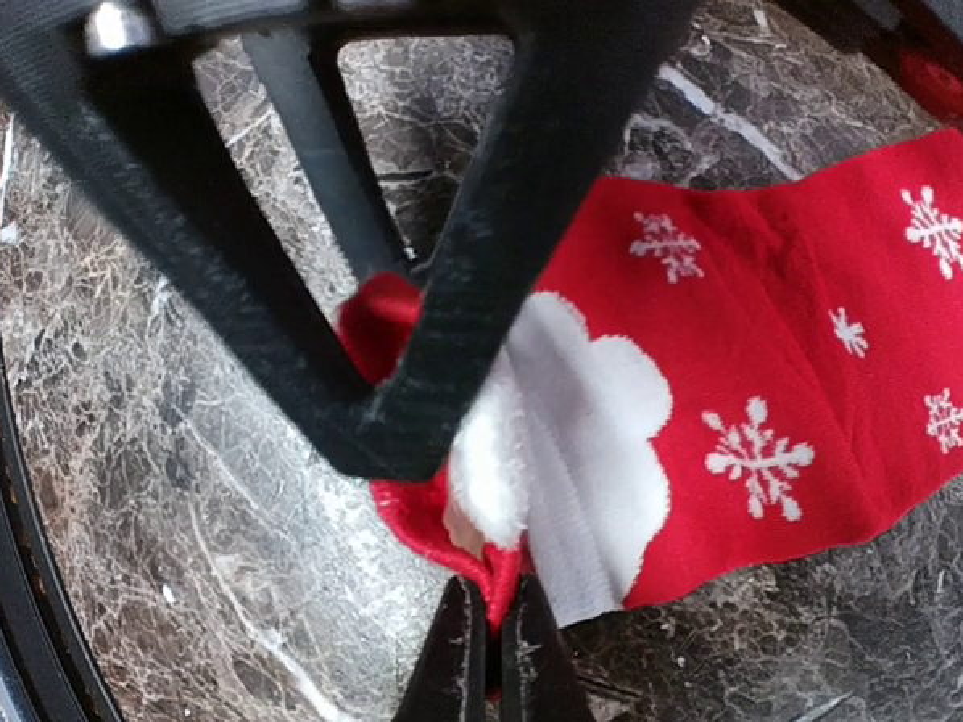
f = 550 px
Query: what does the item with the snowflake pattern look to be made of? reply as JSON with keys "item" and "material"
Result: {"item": "snowflake-patterned item", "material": "knitted fabric"}
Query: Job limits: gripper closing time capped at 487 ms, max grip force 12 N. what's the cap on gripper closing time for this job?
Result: The gripper closing time is capped at 487 ms.
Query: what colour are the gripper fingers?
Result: The gripper fingers are black.
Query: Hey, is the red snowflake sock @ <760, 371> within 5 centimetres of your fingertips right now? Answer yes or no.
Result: no
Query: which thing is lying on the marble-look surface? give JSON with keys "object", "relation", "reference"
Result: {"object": "snowflake-patterned knit item", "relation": "on", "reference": "marble-look surface"}
